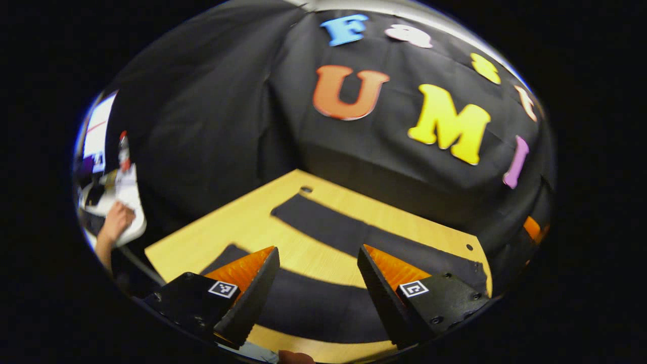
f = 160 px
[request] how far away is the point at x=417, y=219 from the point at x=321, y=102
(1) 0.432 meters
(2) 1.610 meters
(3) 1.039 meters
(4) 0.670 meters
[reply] 4
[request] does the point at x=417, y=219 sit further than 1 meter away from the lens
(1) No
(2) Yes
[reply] 1
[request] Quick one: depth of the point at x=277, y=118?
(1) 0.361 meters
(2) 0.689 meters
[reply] 2
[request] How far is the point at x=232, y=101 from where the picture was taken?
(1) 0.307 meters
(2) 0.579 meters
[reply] 2
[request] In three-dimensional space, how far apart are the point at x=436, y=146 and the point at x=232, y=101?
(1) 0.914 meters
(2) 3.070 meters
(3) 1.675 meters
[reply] 1
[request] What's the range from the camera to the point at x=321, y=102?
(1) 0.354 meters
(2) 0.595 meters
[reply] 2
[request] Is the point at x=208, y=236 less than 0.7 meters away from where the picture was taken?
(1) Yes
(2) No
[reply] 1
